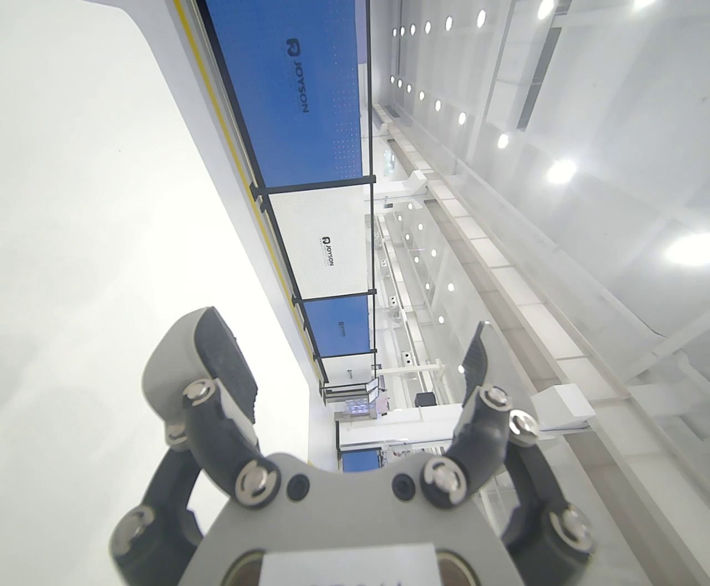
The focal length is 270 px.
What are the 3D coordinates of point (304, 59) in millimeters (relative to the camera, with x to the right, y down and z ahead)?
(-298, -1647, 1632)

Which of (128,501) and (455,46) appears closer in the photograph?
(128,501)

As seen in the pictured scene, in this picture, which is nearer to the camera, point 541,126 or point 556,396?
point 556,396

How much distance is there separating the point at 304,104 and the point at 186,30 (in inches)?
29.72

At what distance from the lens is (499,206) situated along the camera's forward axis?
4.931 m

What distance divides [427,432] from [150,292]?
5211mm

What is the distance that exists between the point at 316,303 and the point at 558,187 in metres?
4.218

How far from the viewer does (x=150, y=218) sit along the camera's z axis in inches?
10.86

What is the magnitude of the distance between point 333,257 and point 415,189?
467.7 centimetres

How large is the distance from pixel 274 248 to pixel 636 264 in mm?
4342

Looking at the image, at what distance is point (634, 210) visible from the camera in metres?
2.983

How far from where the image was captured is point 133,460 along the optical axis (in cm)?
22.7

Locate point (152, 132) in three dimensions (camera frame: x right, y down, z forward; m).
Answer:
(-0.230, -0.205, 0.287)

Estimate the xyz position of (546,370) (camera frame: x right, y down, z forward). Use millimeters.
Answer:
(3084, 967, 3909)

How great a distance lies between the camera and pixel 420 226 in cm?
706.9

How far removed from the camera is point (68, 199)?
0.189 meters

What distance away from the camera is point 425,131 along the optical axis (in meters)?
7.084

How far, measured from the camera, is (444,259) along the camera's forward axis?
20.102ft

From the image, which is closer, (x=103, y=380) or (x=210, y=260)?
(x=103, y=380)

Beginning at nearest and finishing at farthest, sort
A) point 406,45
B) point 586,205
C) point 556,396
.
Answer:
1. point 556,396
2. point 586,205
3. point 406,45

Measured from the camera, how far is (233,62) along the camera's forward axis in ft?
5.338

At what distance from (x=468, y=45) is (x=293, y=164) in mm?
6296

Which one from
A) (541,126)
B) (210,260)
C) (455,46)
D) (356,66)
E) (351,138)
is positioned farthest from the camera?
(455,46)
